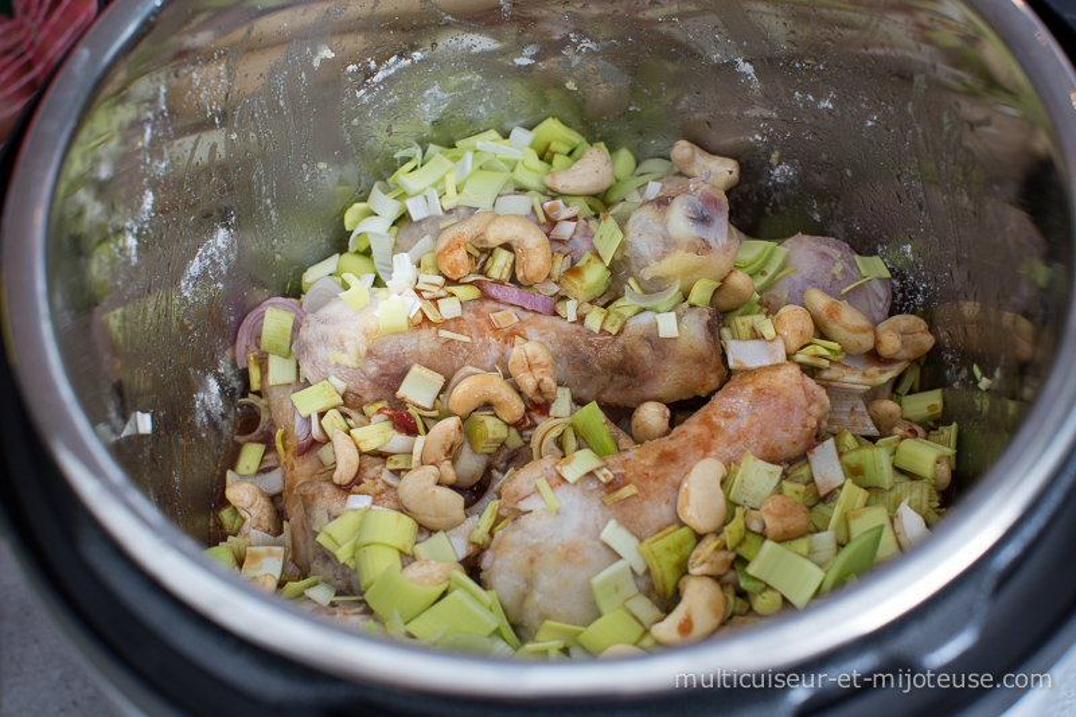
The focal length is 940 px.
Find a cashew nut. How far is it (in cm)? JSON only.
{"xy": [521, 244], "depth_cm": 29.5}
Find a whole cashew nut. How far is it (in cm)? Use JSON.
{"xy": [486, 394], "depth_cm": 27.9}
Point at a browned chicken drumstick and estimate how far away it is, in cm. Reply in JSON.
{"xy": [658, 471], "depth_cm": 25.8}
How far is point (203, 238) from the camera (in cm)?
28.6
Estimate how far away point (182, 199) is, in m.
0.274
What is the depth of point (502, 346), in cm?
29.1
